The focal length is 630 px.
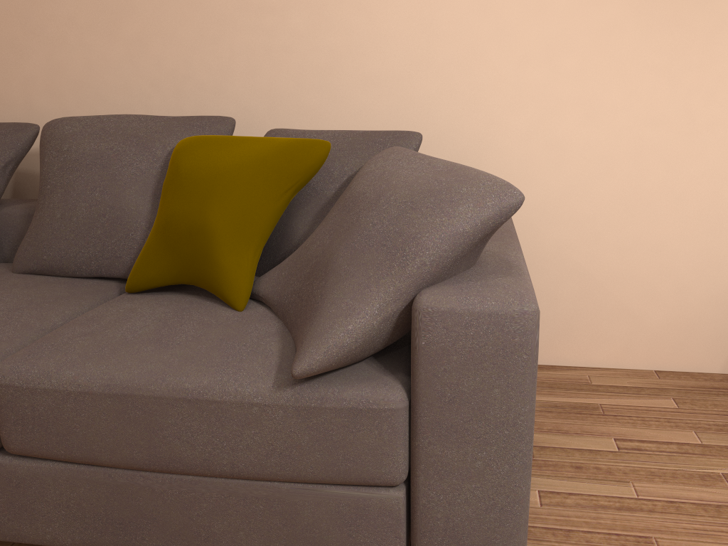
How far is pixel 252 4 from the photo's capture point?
258 cm

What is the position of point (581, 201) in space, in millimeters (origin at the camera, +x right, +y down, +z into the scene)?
(890, -292, 2575)

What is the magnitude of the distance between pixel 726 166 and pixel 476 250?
1567mm

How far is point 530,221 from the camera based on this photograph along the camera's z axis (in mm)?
2631

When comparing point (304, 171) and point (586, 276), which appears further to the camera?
point (586, 276)

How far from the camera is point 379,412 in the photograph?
136 cm

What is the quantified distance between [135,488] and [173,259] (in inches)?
26.8

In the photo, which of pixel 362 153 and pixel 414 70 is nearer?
pixel 362 153

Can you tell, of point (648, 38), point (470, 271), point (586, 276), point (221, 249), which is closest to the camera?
point (470, 271)

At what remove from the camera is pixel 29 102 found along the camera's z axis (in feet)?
9.37

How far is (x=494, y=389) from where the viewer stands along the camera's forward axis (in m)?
1.31

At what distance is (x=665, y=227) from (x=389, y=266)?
5.52 feet

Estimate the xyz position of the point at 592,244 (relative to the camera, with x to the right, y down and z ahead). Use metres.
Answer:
(0.95, -0.12, 2.61)

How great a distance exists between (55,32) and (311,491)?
2368 millimetres

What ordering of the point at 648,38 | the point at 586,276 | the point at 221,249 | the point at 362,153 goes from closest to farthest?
the point at 221,249, the point at 362,153, the point at 648,38, the point at 586,276

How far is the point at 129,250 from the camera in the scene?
213 centimetres

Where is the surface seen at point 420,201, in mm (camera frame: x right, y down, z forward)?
(126, -159, 1407)

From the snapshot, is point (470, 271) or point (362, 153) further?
point (362, 153)

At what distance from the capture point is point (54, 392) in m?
1.48

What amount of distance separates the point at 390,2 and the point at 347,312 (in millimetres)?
1635

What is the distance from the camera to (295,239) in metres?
1.97

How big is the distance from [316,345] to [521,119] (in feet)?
5.26

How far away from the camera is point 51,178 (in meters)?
2.24
